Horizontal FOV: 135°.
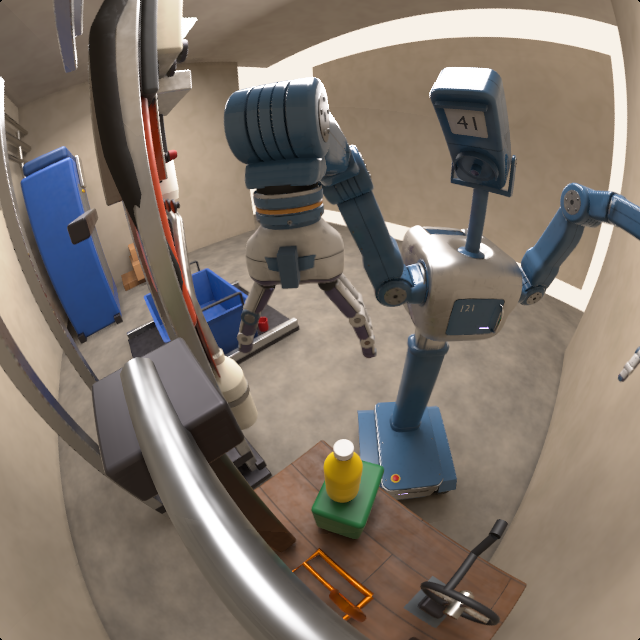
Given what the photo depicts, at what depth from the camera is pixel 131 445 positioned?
0.13 metres

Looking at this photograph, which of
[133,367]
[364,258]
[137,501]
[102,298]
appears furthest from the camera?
[102,298]

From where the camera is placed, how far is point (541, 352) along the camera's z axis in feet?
6.79

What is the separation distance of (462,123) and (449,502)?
1710mm

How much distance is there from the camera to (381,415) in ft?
4.81

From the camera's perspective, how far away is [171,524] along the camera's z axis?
1.12 meters

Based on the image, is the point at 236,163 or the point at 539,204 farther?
the point at 236,163

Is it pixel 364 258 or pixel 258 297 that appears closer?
pixel 258 297

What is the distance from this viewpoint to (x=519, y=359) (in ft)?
6.70

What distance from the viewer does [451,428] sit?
5.283 feet

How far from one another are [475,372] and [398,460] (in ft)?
3.99

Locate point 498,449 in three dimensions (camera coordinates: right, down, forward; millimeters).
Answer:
(1197, 868, 1405)

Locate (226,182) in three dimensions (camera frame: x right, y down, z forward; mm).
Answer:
(-1884, -2771, 4779)

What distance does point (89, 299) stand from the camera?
2.57 m

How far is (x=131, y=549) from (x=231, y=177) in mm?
5802

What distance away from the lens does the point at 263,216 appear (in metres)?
0.20

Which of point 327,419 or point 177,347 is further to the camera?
point 327,419

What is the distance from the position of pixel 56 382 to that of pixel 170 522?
2262mm

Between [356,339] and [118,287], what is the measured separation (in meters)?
4.26

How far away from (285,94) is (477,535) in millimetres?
1821

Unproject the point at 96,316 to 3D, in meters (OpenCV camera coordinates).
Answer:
(-2.916, -0.046, 2.710)

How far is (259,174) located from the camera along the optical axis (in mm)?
189

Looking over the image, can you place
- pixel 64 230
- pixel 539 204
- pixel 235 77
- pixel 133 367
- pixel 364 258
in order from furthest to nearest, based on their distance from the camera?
pixel 235 77
pixel 539 204
pixel 64 230
pixel 364 258
pixel 133 367
